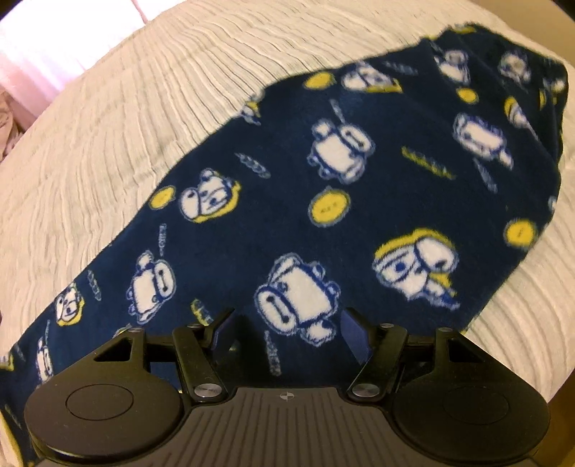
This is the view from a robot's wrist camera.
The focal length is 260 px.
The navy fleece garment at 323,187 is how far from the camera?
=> 19 cm.
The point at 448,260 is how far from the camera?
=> 15 cm.
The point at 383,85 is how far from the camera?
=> 20 cm.
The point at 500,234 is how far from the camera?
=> 14 cm.
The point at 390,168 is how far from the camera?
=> 18 cm.
